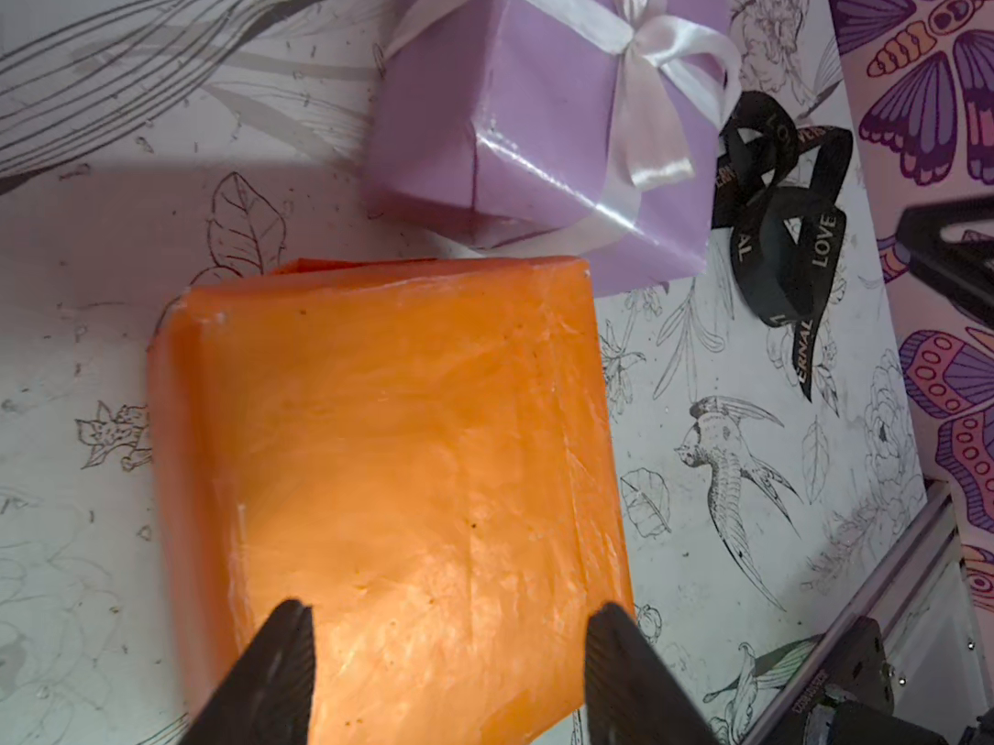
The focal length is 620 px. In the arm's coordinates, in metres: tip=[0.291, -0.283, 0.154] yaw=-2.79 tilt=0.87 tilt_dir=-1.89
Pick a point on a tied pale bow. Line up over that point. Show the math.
Tied pale bow: pixel (652, 52)
Going straight down, the gripper lands at: (296, 556)
Offset right in the image ≈ 0.128 m
Offset up in the image ≈ 0.157 m
Image right, in the arm's axes = (cos(yaw), sin(yaw)) = (cos(-2.79), sin(-2.79)) = (-0.939, -0.344)
Image up, in the arm's axes = (-sin(yaw), cos(yaw)) = (0.344, -0.939)
Move = offset right × image right + offset up × image up = 0.128 × (-0.939, -0.344) + 0.157 × (0.344, -0.939) = (-0.066, -0.191) m
Target = tip + move = (0.291, -0.283) + (-0.066, -0.191) = (0.225, -0.474) m
Distance to move = √((-0.066)² + (-0.191)²) = 0.202 m
Lined up already (within 0.02 m)? 0.202 ≥ 0.02, so no
